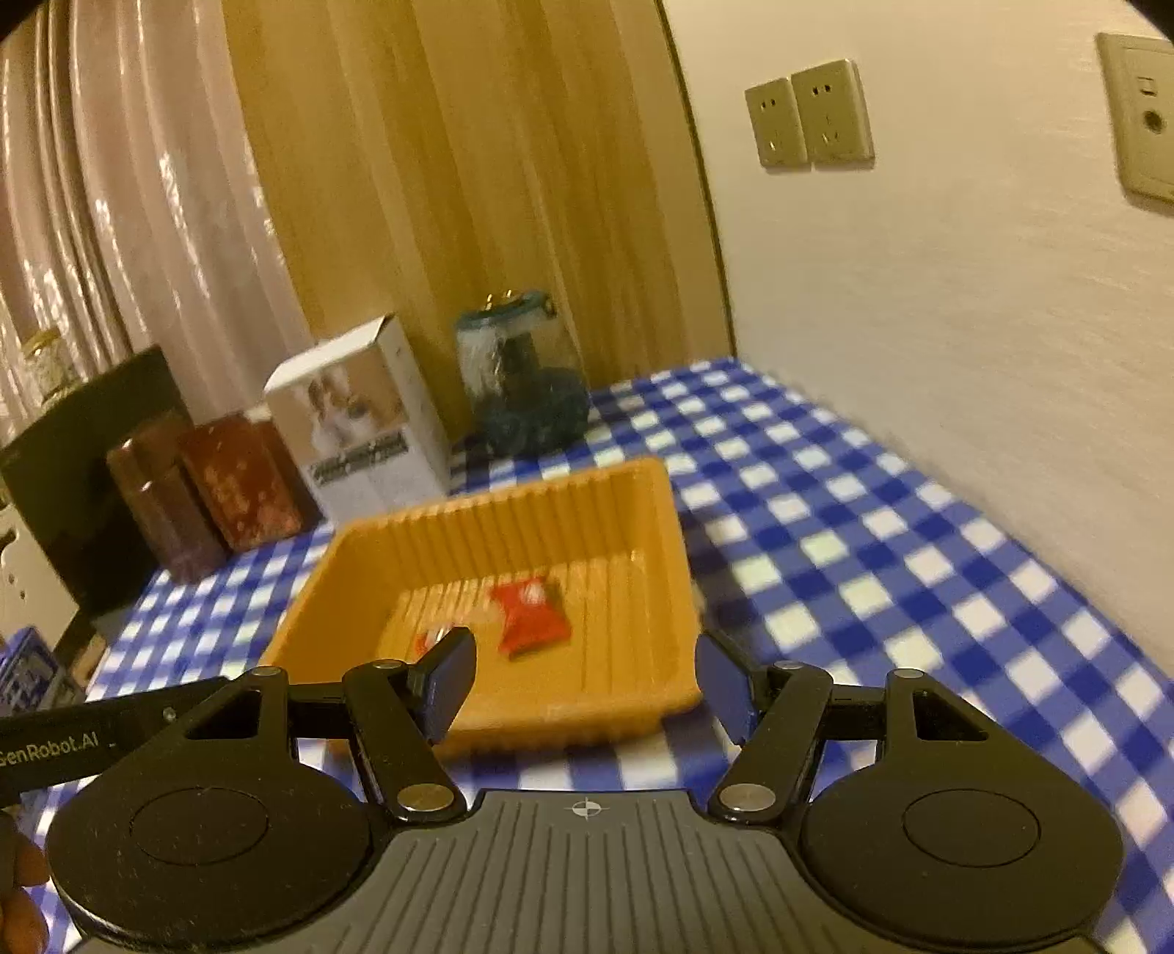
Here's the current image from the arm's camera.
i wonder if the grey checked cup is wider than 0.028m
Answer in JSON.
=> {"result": null}
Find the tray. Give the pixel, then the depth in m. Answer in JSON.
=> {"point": [661, 514], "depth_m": 0.33}
